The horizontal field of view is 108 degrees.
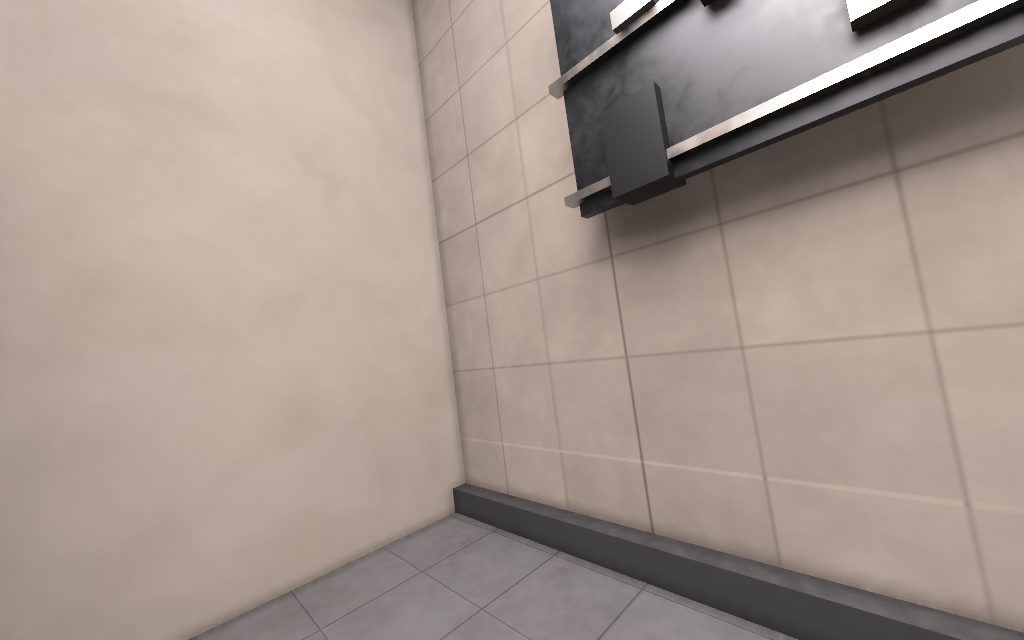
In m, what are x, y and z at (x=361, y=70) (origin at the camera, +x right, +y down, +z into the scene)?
(-0.649, -1.076, 1.625)

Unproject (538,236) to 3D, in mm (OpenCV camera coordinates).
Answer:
(94, -295, 1330)

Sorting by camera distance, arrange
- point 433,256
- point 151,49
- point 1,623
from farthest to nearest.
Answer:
point 433,256 > point 151,49 > point 1,623

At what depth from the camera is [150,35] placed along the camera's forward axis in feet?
3.753

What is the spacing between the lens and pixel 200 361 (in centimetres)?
111.4

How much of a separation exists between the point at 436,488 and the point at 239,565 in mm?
678

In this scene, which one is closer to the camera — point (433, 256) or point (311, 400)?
point (311, 400)

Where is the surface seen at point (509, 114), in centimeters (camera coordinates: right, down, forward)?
(-0.9, -77.1, 141.2)

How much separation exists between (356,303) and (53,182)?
2.657 ft

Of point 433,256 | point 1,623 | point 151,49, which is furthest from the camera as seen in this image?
point 433,256

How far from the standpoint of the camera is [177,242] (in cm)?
111.7

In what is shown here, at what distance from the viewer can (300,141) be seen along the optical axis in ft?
4.608

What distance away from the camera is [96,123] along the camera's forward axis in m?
1.035

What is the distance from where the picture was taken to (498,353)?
4.920 feet

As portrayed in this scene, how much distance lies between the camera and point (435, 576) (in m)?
1.162

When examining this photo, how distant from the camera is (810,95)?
0.663 meters

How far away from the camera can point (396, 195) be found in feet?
5.428

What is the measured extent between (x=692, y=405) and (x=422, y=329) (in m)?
1.105

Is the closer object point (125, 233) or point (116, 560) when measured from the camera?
point (116, 560)

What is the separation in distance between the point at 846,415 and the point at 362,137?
1.815 meters

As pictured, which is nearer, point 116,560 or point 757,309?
point 757,309

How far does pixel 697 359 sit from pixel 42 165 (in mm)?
1737

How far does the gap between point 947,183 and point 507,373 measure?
1.207 m
